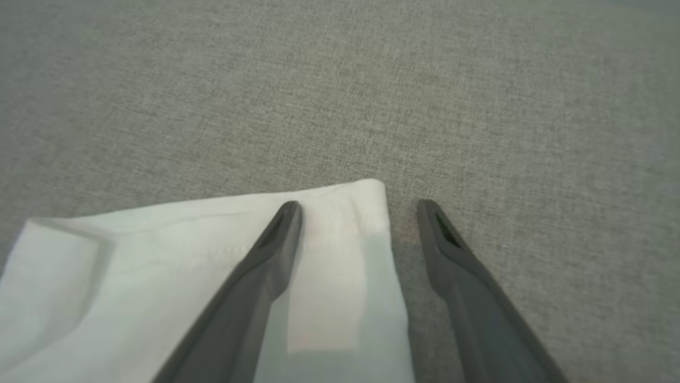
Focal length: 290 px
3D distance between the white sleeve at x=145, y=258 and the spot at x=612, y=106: 0.18 m.
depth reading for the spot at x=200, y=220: 0.11 m.
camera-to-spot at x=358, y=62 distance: 0.13 m.
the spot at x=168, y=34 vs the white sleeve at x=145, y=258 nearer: The white sleeve at x=145, y=258.
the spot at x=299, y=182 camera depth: 0.11 m.
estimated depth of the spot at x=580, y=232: 0.10 m.
